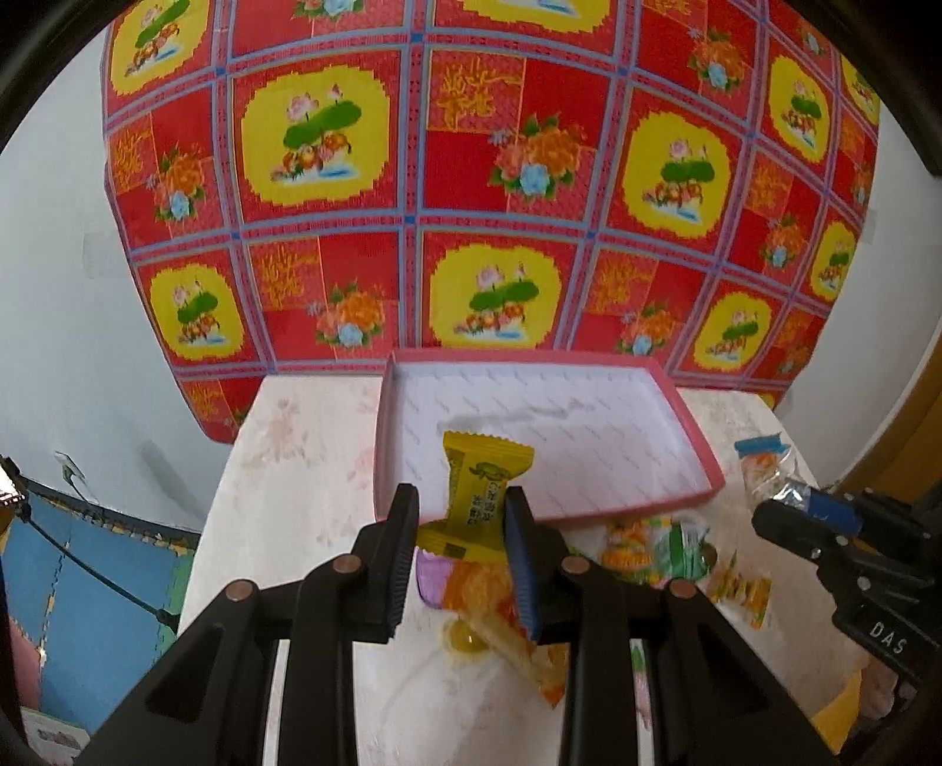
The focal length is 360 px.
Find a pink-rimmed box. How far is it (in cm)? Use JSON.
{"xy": [619, 445], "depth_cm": 30.4}
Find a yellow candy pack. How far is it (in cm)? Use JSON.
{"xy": [482, 464], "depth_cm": 12.0}
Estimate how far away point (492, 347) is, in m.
0.342
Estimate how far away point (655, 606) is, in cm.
6.5
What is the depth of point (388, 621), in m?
0.067
